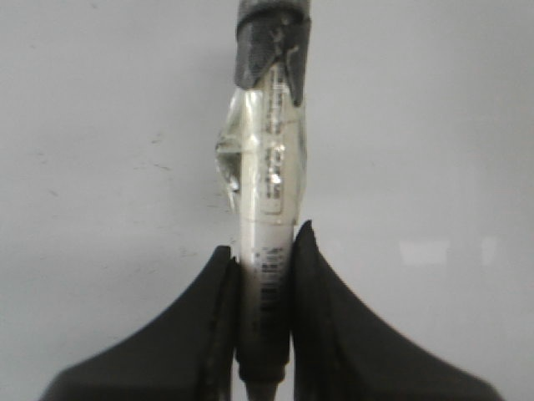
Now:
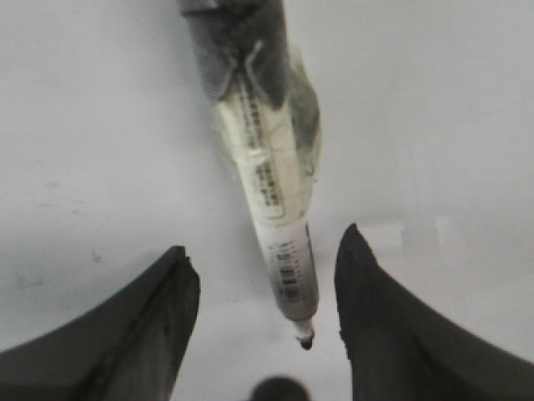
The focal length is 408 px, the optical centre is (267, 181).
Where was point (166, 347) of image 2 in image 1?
on the gripper
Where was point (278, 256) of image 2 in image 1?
moved
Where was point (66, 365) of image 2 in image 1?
on the gripper
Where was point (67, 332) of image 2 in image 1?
on the gripper
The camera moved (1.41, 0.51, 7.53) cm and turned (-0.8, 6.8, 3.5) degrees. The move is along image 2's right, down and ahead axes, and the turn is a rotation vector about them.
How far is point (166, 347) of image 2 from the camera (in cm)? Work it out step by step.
Match in image 1: it moves with the camera, so can't triangulate
Depth: about 9.8 cm
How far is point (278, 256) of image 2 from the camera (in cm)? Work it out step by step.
Match in image 1: it moved, so can't triangulate
Depth: about 10.7 cm
